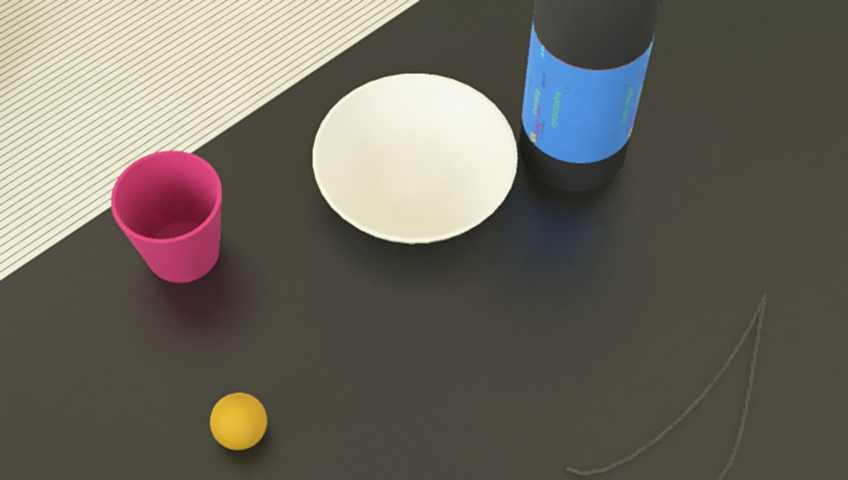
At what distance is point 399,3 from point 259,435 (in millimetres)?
1445

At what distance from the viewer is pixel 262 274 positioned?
100.8cm

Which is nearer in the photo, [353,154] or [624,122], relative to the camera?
[624,122]

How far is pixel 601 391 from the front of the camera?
3.144 feet

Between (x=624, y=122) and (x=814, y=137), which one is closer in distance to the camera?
(x=624, y=122)

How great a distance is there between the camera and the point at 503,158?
1.031 meters

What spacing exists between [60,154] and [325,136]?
1168 millimetres

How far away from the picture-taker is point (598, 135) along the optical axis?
3.233 feet

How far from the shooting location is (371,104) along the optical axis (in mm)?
1060

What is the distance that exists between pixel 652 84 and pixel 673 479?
13.88 inches

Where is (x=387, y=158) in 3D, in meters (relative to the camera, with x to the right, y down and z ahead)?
(-0.030, -0.066, 1.060)

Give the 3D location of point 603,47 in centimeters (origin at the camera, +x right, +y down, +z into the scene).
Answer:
(12.3, -13.2, 89.5)

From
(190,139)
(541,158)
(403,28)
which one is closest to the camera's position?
(541,158)

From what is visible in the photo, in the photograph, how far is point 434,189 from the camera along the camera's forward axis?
3.428 ft

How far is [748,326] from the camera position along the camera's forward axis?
0.983m

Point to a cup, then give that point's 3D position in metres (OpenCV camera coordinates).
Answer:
[171,211], at (-0.197, -0.022, 1.018)

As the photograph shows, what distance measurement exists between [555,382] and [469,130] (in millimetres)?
226

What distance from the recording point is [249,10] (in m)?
2.243

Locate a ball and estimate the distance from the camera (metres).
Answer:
(238, 421), 0.904 metres
